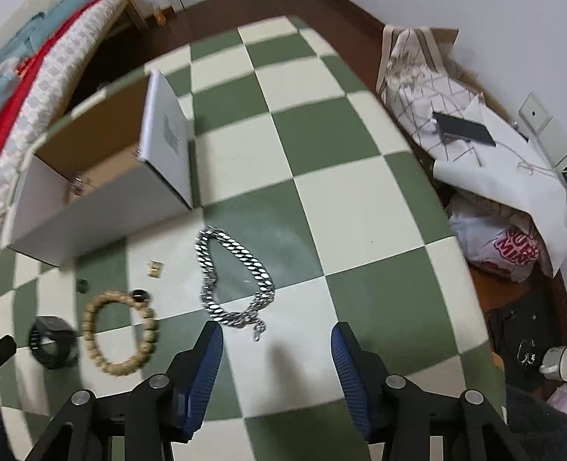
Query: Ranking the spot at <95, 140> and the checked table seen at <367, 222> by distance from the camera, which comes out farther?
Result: the spot at <95, 140>
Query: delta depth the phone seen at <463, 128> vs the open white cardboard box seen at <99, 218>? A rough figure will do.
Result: 301 mm
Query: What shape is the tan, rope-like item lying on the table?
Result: It forms a rough oval ring.
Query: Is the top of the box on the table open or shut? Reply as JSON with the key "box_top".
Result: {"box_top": "open"}
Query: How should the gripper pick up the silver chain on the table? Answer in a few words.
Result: Pinch it gently and lift slowly
